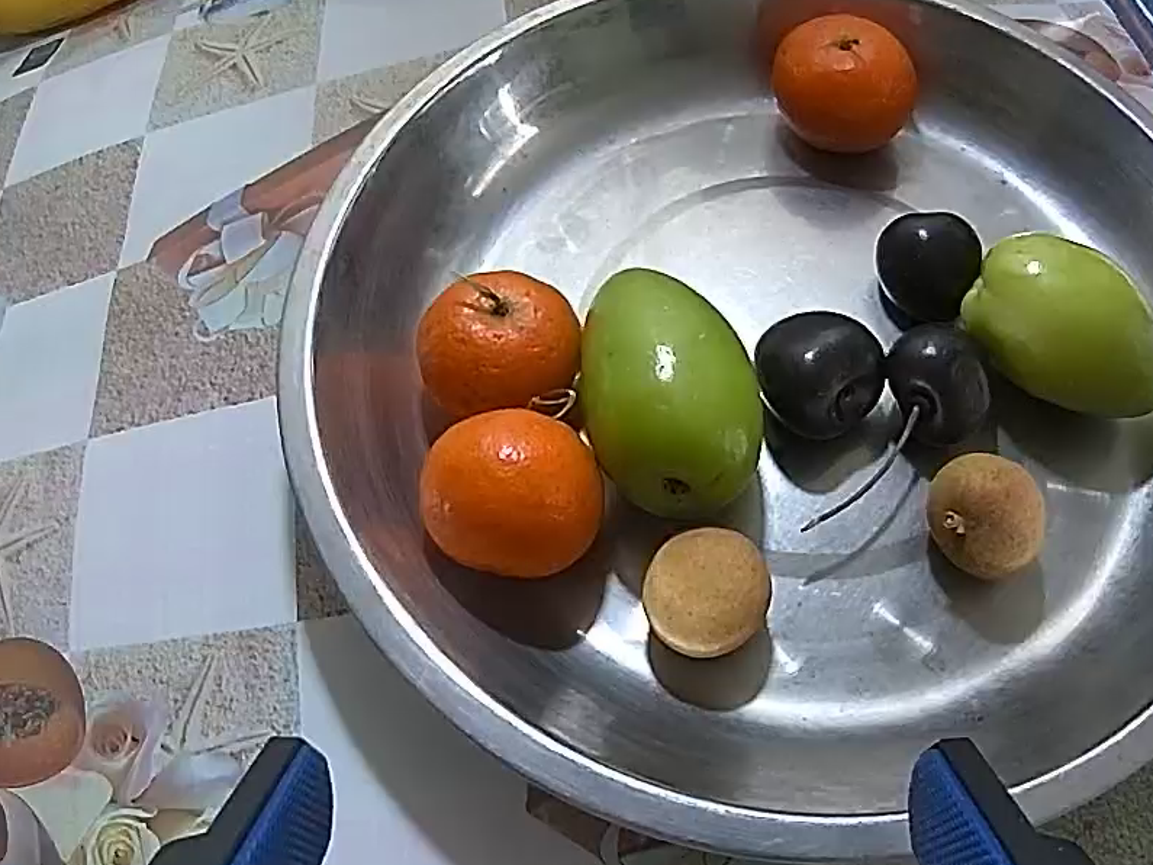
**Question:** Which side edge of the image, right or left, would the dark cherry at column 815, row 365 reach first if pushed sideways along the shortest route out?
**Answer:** right

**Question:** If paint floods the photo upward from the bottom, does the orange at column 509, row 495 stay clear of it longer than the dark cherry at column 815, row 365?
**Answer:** no

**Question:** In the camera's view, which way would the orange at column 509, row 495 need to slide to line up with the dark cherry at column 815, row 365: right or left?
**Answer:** right

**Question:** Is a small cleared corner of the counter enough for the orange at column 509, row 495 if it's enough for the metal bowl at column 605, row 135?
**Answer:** yes

